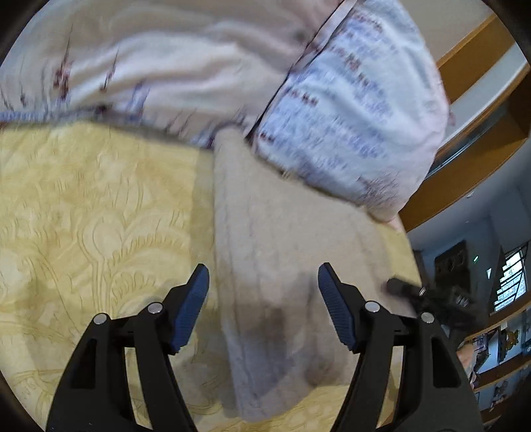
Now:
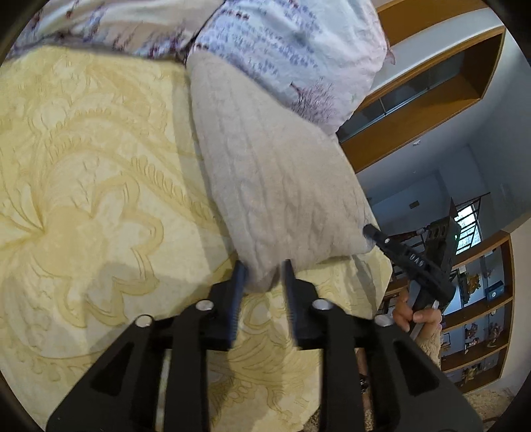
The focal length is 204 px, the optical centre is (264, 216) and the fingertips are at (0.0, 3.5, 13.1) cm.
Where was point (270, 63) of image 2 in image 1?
[340, 158]
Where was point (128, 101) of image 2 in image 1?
[190, 222]
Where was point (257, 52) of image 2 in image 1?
[326, 146]
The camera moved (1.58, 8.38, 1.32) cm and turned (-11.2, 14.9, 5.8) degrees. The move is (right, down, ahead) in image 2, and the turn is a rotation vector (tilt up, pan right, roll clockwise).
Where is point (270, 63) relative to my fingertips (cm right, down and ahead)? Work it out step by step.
Same point in image 1: (340, 158)
Lens distortion: too large to triangulate
Estimated depth: about 22.7 cm
Right of the camera: about 0.9 cm
Down from the camera: about -21.4 cm
Offset = (right, down, depth) - fingertips = (0.9, -21.4, 22.7) - (0.0, 3.5, 13.1) = (0.9, -24.9, 9.6) cm
Between the fingers? no
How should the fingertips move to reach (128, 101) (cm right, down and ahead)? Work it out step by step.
Same point in image 1: (190, 222)
Lens distortion: too large to triangulate
Estimated depth: about 12.3 cm
Right of the camera: about -11.5 cm
Down from the camera: about -9.8 cm
Offset = (right, down, depth) - fingertips = (-11.5, -9.8, 12.3) - (0.0, 3.5, 13.1) = (-11.5, -13.3, -0.8) cm
Between the fingers? no
